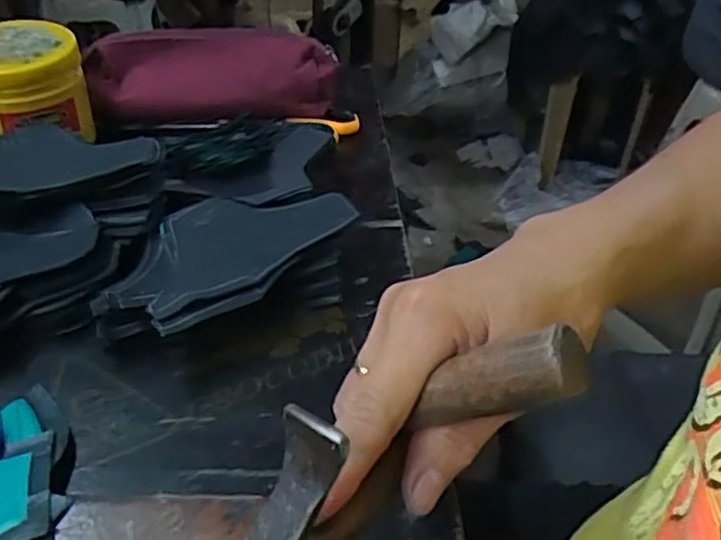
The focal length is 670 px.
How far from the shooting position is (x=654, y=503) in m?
0.251

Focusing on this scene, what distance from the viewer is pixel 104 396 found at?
364 mm

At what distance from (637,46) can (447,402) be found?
1.584 meters

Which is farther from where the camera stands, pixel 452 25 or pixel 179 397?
pixel 452 25

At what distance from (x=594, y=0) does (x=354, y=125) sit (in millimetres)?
1136

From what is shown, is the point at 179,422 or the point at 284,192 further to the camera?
the point at 284,192

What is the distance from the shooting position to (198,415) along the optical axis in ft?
1.168

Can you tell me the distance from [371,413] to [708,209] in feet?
0.609

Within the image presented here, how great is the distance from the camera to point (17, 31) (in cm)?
54.2

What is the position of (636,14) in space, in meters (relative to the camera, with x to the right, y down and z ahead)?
(0.612, -0.571, 1.541)

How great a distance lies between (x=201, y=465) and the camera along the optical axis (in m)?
0.332

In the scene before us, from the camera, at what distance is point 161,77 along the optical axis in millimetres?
591

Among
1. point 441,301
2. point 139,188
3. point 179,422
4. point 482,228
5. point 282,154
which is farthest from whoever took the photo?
point 482,228

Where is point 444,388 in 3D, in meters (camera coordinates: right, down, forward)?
(0.028, 0.040, 0.233)

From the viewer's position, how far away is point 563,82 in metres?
1.668

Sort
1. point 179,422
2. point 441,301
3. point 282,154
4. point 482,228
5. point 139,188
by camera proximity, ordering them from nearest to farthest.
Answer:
point 441,301
point 179,422
point 139,188
point 282,154
point 482,228

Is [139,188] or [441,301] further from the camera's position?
[139,188]

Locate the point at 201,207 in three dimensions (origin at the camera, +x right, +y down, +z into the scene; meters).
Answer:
(-0.106, -0.042, 0.442)

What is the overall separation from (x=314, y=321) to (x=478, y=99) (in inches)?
63.02

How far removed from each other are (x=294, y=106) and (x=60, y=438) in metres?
0.378

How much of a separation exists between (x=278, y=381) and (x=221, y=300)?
5.5 cm

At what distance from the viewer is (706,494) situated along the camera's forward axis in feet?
0.691

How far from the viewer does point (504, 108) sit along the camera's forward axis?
1904 mm
